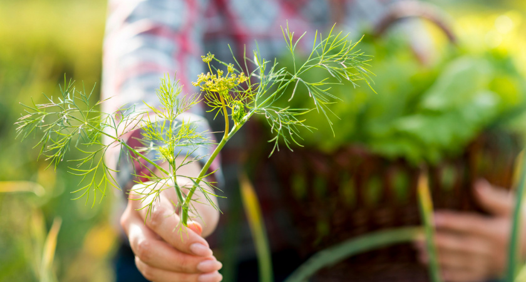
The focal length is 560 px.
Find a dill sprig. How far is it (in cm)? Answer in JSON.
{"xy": [181, 132], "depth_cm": 43.5}
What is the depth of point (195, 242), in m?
0.398
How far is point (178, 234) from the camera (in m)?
0.407
